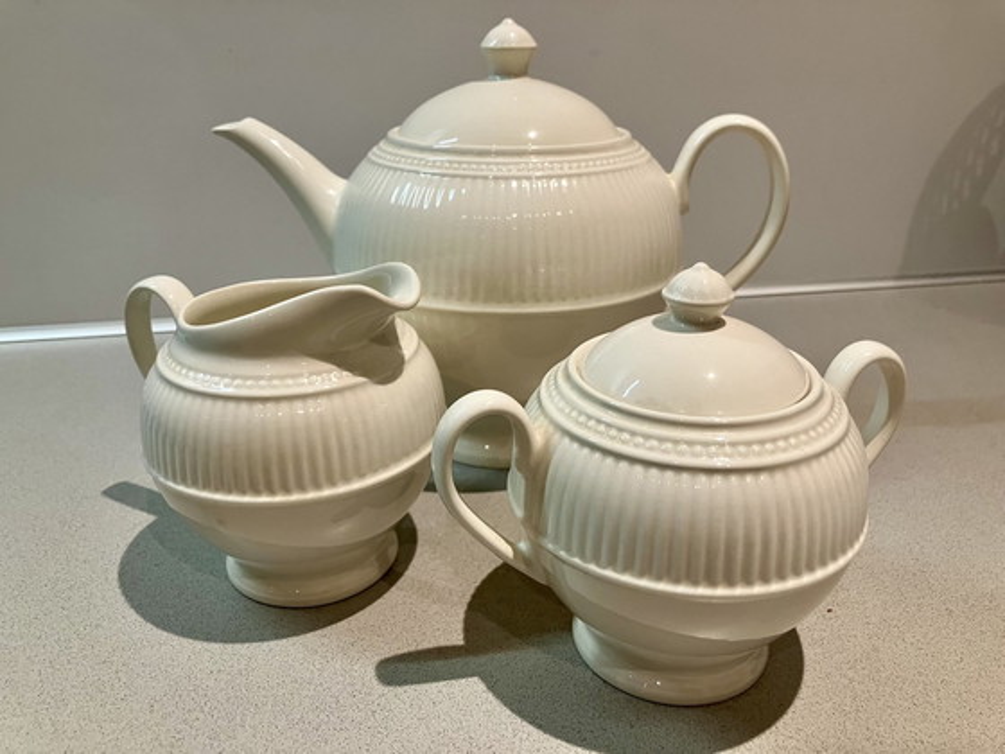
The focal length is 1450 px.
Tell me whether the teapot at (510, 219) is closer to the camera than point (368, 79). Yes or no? yes
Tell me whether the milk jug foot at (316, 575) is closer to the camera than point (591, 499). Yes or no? no
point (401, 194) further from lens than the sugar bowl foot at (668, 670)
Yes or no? yes
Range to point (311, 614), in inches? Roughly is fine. around 21 inches
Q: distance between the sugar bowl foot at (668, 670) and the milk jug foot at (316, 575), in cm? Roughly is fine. around 14 centimetres
